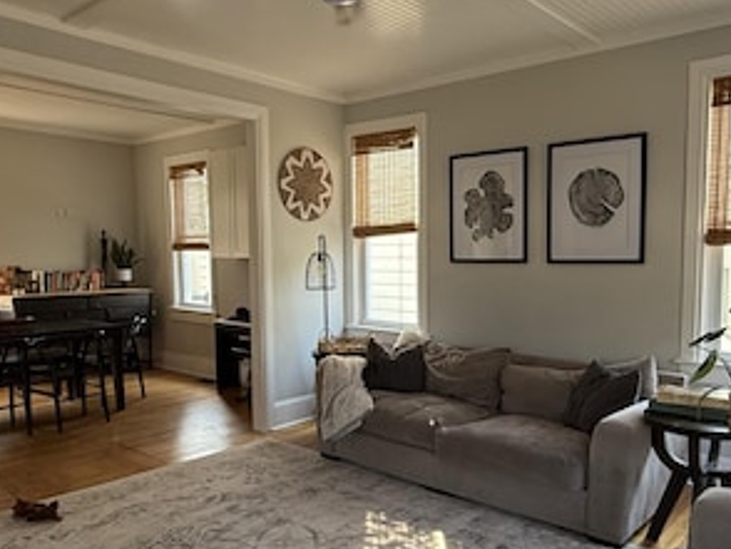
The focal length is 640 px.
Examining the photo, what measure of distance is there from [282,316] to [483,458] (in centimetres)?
225

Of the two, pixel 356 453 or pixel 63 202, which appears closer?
pixel 356 453

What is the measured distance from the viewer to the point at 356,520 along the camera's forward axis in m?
3.22

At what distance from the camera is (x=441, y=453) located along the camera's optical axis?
3.49m

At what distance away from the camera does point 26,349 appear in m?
5.13

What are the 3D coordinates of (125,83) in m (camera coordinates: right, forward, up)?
(-1.46, 4.13, 1.16)

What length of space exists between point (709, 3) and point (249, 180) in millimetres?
3190

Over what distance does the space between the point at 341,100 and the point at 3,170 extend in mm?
3801

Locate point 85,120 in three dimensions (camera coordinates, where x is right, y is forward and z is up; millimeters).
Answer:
(-2787, 6751, 1521)

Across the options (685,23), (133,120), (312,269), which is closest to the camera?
(685,23)

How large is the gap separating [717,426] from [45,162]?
693 cm

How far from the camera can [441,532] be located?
3.05m

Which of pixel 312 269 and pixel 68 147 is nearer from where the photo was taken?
pixel 312 269

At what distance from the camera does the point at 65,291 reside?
22.6 ft

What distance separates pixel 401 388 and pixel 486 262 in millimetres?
1113

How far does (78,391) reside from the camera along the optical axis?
5.58 meters

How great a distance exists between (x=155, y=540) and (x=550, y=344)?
8.73ft

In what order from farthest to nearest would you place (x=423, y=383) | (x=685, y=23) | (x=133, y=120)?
1. (x=133, y=120)
2. (x=423, y=383)
3. (x=685, y=23)

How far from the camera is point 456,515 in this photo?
10.7 feet

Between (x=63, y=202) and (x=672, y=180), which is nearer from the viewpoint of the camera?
(x=672, y=180)

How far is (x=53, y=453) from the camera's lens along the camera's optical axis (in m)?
4.48

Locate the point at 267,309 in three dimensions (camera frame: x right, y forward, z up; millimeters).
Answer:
(-724, 4902, -284)

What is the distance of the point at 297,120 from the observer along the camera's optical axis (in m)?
5.13
